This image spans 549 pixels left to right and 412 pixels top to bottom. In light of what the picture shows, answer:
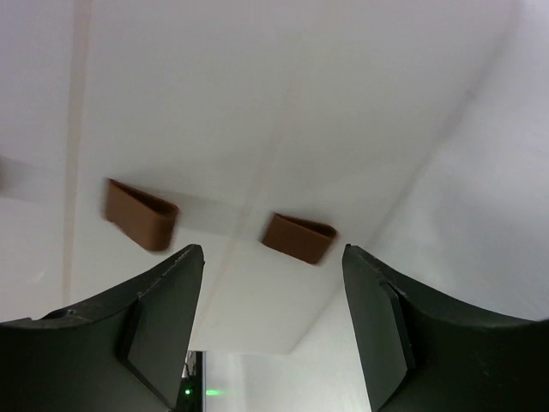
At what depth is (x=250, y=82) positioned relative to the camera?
0.429ft

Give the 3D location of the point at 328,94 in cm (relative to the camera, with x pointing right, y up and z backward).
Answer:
(2.3, 4.5, -13.8)

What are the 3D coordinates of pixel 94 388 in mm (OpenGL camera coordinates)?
(-34, -36, -65)

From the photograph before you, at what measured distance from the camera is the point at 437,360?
0.205ft

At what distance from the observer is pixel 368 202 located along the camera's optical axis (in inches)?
6.90

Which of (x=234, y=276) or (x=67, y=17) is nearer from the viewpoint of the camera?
(x=67, y=17)

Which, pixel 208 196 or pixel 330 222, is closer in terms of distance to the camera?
pixel 208 196

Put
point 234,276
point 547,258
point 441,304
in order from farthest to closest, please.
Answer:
1. point 234,276
2. point 547,258
3. point 441,304

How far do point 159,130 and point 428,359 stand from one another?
0.120m

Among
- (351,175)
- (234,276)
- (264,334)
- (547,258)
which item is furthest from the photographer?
(264,334)

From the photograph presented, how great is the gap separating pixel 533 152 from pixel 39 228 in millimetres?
208

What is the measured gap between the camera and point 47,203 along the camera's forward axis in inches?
5.88

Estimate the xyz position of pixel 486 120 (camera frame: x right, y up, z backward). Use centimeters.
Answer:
(9.0, 3.5, -13.9)

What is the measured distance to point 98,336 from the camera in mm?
64

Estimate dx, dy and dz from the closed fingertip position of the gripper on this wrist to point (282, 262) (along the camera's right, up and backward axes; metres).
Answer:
(0.006, -0.012, -0.045)

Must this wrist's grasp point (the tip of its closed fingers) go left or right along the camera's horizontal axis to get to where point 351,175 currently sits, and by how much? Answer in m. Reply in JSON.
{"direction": "right", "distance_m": 0.038}

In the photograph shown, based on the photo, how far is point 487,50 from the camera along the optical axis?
0.448 ft

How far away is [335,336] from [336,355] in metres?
0.011

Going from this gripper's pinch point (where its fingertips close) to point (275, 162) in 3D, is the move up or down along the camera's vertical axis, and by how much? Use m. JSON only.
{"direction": "up", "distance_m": 0.040}

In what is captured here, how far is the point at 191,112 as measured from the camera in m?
0.134

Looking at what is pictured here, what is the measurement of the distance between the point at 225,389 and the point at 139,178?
1.052ft

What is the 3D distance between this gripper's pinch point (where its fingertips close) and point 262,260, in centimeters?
4.4

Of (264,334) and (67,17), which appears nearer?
(67,17)

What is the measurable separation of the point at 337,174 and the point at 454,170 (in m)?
0.052

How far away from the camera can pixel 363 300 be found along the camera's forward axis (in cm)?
11.6

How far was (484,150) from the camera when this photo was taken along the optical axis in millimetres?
138
